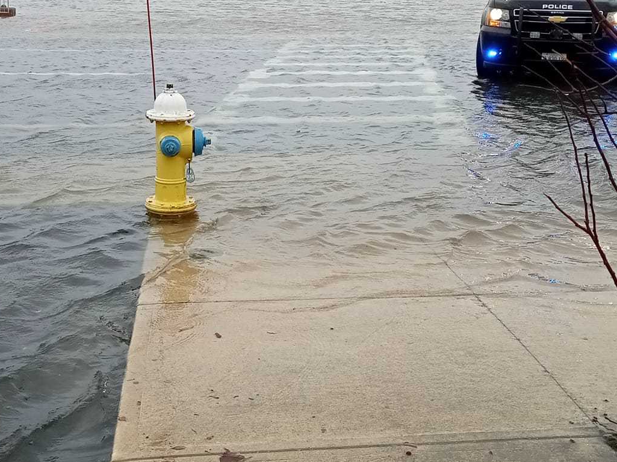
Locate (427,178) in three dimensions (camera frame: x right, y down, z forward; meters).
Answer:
(1.01, -0.45, 7.81)

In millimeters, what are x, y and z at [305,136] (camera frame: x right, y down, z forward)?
(-32, -1001, 9711)

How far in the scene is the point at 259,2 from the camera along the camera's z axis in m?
36.7

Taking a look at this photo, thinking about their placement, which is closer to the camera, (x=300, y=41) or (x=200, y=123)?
(x=200, y=123)

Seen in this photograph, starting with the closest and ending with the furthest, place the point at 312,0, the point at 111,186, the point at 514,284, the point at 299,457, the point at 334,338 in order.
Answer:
1. the point at 299,457
2. the point at 334,338
3. the point at 514,284
4. the point at 111,186
5. the point at 312,0

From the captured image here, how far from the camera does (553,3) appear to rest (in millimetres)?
11898

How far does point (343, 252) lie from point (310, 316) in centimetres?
120

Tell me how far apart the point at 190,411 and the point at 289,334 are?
88cm

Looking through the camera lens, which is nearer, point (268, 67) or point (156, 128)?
point (156, 128)

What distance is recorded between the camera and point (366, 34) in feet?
73.0

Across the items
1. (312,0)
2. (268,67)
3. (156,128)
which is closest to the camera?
(156,128)

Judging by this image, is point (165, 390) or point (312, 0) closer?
point (165, 390)

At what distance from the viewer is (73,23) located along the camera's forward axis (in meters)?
25.5

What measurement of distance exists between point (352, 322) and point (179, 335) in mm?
843

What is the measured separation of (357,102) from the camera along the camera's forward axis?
12004 millimetres

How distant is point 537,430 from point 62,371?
210cm

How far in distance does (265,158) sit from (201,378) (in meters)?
4.88

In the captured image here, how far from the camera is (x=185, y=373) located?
396 centimetres

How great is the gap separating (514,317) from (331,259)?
54.8 inches

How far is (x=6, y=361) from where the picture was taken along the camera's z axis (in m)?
4.31

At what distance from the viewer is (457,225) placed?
638cm

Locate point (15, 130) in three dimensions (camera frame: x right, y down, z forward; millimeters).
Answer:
(-3192, -1093, 9941)

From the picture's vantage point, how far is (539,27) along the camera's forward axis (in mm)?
12106
